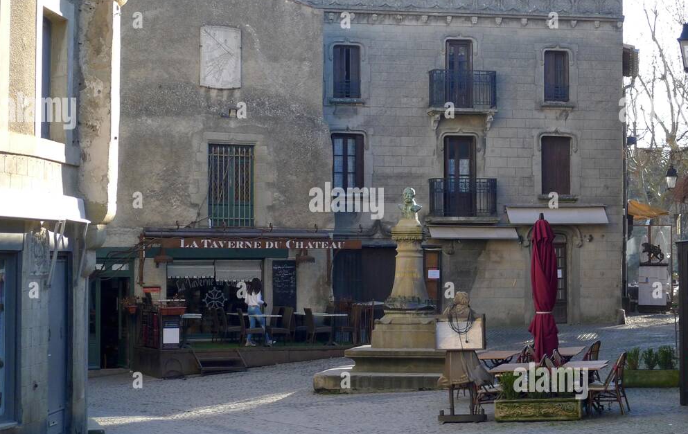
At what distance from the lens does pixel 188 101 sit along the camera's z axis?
87.3 ft

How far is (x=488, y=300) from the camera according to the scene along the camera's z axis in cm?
2993

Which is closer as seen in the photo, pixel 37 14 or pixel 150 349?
pixel 37 14

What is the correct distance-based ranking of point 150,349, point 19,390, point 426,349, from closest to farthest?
1. point 19,390
2. point 426,349
3. point 150,349

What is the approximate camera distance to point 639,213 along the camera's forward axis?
33.9 metres

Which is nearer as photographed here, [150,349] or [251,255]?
[150,349]

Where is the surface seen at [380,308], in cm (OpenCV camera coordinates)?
(87, 217, 2542)

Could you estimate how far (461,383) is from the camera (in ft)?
44.3

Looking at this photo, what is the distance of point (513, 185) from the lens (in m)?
30.4

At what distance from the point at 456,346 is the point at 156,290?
11262 millimetres

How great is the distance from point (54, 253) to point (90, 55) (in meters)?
2.58

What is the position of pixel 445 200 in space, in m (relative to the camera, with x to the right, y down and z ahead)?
(2.85, -0.46, 30.04)

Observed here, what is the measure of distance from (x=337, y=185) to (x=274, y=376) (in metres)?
9.89

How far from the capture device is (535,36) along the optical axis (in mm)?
30571

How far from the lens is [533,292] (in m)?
14.9

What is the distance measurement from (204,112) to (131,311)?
6.24 metres

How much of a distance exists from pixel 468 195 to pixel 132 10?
1050cm

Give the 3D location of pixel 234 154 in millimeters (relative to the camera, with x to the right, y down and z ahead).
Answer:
(-2760, -1589, 27097)

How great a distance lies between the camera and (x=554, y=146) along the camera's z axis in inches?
1214

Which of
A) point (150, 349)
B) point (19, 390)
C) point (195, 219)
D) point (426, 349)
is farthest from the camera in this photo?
point (195, 219)

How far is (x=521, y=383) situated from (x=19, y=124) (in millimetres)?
6755

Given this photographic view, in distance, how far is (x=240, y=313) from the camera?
23.6m

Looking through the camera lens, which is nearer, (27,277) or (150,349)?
(27,277)
